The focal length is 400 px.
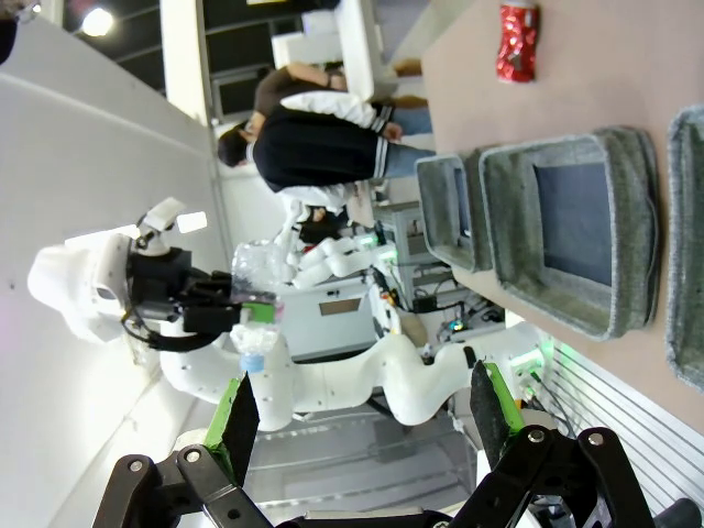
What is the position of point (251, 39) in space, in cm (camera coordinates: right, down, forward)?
(-140.1, -334.0, 496.0)

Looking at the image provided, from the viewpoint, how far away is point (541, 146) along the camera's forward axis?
0.443 metres

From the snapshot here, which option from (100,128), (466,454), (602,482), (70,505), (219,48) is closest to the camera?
(602,482)

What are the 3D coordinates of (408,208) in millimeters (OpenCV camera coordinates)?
(342, -380, 2313)

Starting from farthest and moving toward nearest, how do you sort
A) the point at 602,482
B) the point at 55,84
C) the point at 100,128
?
the point at 100,128
the point at 55,84
the point at 602,482

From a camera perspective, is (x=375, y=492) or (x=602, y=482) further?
(x=375, y=492)

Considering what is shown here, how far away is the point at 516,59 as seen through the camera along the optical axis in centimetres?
48.2

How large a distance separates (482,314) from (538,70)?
2.348 m

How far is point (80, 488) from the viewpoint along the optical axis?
1511mm

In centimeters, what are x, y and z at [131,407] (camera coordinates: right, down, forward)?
(-141.1, 86.4, 224.8)

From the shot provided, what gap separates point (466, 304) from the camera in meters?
2.636

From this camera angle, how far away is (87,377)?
1.878 m

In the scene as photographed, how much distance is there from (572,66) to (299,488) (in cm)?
387.2

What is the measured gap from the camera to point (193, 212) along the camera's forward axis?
173.70 inches

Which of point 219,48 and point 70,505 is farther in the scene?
point 219,48

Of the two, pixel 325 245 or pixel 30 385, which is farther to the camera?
pixel 325 245

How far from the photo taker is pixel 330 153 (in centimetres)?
158.1

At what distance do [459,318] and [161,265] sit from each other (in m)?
2.452

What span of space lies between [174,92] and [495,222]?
5.451 m

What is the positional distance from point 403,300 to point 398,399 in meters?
1.609

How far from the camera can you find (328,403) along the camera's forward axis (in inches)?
34.34

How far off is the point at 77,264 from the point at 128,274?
83mm

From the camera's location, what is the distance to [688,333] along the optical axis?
0.876 feet
